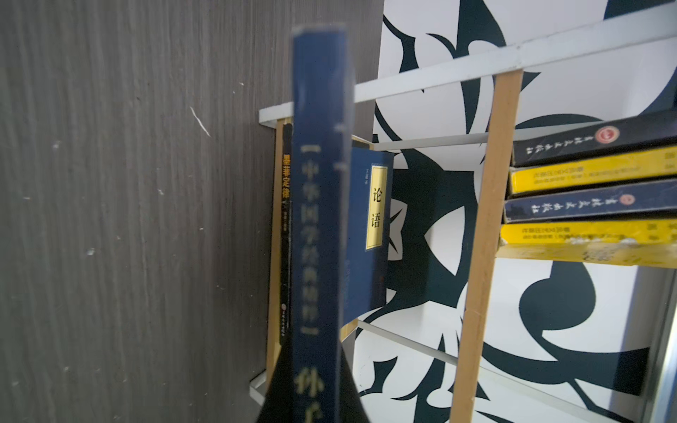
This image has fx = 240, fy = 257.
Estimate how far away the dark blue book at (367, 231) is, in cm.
26.2
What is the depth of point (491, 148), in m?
0.129
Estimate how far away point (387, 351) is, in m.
0.511
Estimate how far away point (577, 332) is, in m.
0.345
